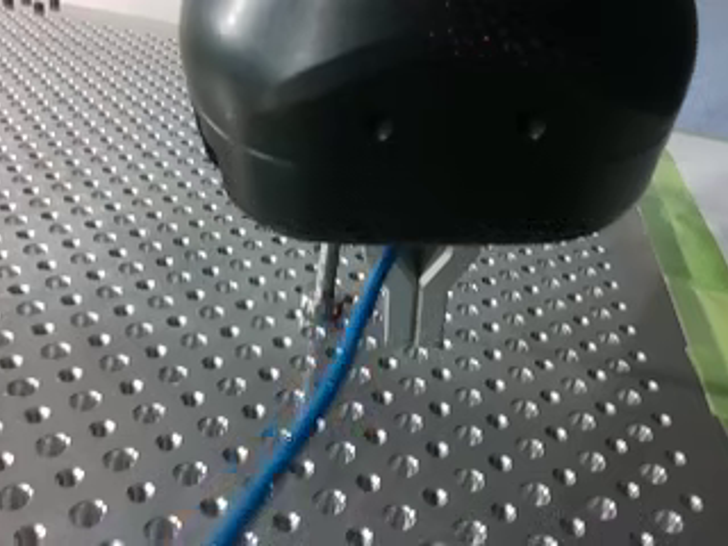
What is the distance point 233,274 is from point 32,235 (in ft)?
0.29

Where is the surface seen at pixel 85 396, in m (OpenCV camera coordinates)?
(-0.087, 0.039, 0.216)

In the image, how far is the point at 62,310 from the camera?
25.2 centimetres

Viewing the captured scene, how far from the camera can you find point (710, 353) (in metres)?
0.29

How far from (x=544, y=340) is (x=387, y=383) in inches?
3.10

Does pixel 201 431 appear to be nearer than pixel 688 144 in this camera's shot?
Yes

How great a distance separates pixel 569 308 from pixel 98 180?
0.24 m

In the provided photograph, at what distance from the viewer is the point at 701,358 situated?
290 millimetres

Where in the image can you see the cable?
(328,385)

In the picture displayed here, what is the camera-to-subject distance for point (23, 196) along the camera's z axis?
12.76 inches

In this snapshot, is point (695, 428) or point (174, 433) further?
point (695, 428)

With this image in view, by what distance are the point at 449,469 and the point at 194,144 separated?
278 millimetres

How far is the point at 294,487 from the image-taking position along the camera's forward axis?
0.20m

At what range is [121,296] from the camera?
265 millimetres

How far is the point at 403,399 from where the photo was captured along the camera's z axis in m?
0.24

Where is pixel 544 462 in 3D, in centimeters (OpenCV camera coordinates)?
(5.8, 6.1, 21.9)

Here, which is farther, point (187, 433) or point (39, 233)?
point (39, 233)

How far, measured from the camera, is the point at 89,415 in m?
0.21
